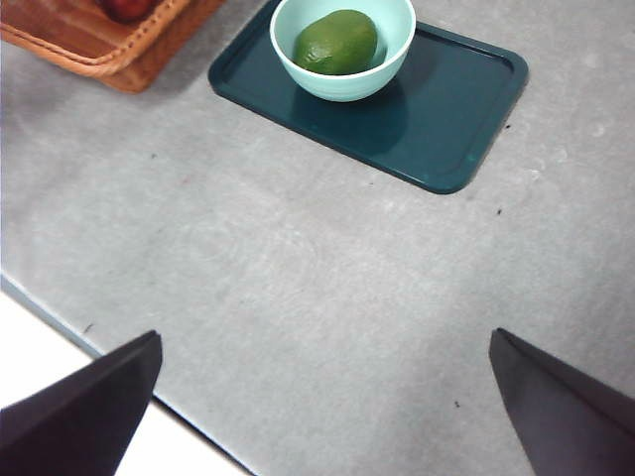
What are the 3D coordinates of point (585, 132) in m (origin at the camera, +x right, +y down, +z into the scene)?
(0.218, -0.088, 0.376)

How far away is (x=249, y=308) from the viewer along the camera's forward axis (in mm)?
336

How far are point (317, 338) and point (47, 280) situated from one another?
22.4 cm

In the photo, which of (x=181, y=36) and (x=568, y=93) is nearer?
(x=568, y=93)

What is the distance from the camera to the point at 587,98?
39.0cm

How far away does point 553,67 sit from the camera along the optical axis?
407 millimetres

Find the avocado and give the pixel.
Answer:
(336,42)

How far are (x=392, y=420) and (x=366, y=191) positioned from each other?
0.578 feet

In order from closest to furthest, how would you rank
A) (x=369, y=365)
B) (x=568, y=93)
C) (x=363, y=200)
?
(x=369, y=365) < (x=363, y=200) < (x=568, y=93)

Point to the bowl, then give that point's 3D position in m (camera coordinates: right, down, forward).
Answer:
(342, 85), at (0.014, -0.120, 0.354)

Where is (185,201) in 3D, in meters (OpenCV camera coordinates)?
(-0.119, -0.030, 0.381)

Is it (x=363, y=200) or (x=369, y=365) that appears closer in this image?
(x=369, y=365)

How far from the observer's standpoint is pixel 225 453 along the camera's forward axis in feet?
0.976

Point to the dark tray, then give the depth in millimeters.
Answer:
[436,110], 395 millimeters

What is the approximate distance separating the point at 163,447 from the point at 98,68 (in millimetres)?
298

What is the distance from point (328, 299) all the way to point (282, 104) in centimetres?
19.2

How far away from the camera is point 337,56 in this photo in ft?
1.209

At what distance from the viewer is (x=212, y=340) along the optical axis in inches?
12.93

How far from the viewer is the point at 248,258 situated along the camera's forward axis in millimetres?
354

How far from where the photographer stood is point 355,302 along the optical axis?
332 millimetres
